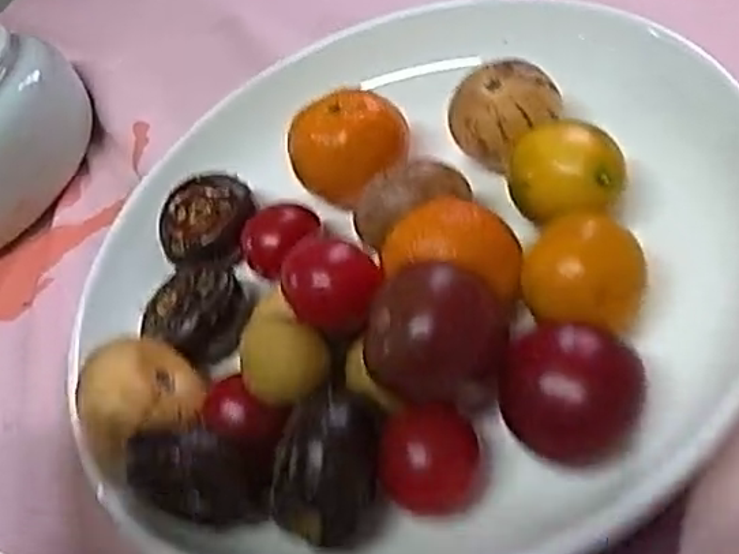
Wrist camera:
Taking horizontal pixel position as a number rising toward the right, does the red tomato at (430, 446) score lower than the red fruit at (574, 385)?
Yes
In a selfie-style mirrored version of this photo, is the red fruit at (574, 385) on the right side?
No
